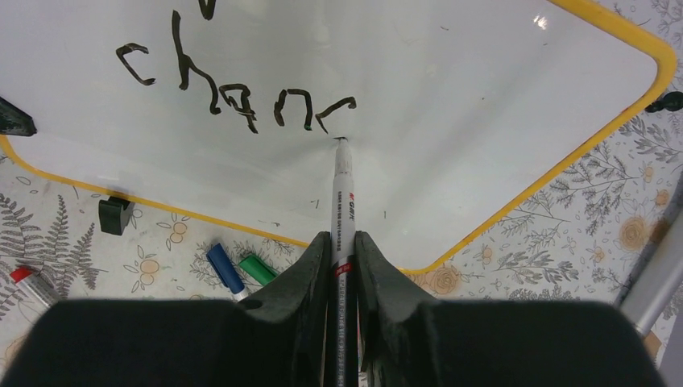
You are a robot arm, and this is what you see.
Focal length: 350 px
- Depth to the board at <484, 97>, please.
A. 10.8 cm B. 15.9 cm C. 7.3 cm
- B
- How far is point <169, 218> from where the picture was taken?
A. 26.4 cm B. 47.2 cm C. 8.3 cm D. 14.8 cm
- A
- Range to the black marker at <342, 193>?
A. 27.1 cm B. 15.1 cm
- B
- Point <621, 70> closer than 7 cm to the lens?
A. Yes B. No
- B
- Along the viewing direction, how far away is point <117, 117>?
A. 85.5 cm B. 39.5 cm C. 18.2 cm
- C
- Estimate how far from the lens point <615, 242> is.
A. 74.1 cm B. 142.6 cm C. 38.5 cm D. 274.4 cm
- C
